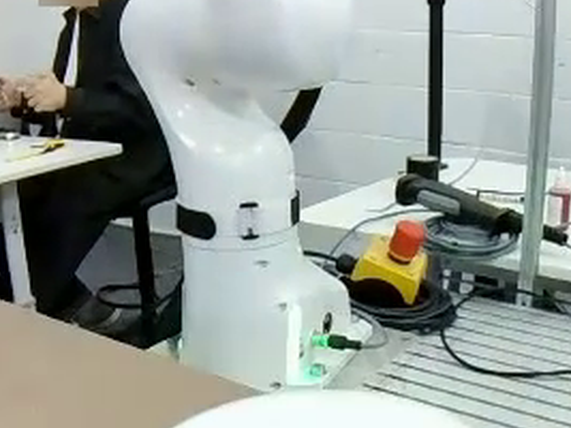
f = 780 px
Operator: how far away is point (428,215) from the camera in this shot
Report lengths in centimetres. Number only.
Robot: 110.6
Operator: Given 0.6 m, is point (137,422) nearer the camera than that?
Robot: yep
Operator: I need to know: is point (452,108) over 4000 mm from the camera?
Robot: nope
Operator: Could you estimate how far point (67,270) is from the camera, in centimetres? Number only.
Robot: 243.9
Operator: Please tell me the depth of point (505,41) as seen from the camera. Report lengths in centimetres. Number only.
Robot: 249.4
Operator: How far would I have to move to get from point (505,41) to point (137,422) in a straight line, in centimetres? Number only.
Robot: 232.3
